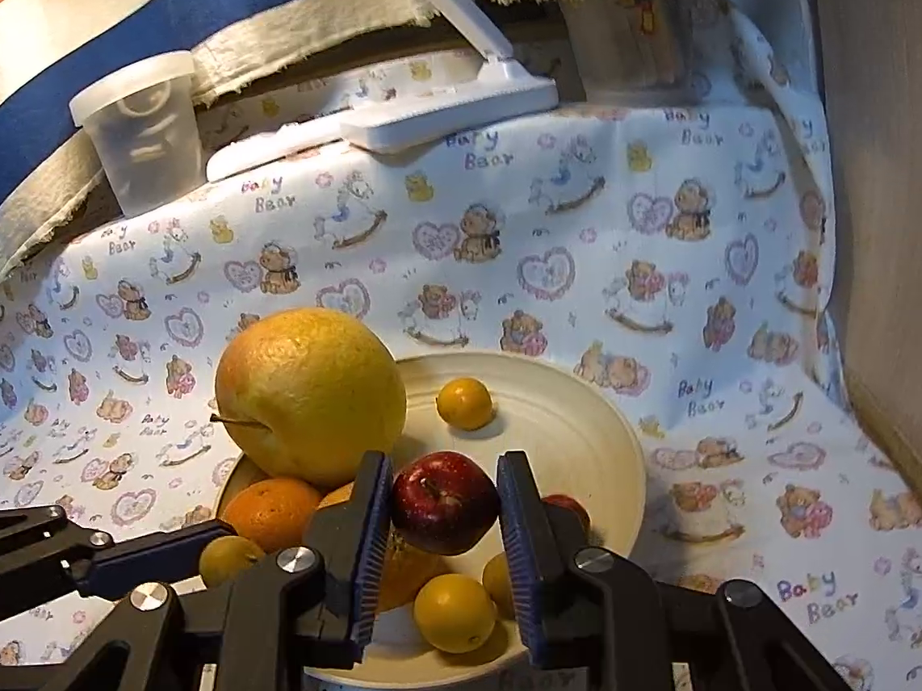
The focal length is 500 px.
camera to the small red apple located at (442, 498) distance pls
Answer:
11.1 cm.
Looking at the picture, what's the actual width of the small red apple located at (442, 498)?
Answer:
2.5 cm.
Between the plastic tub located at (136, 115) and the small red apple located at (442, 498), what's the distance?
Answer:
32.9 cm.
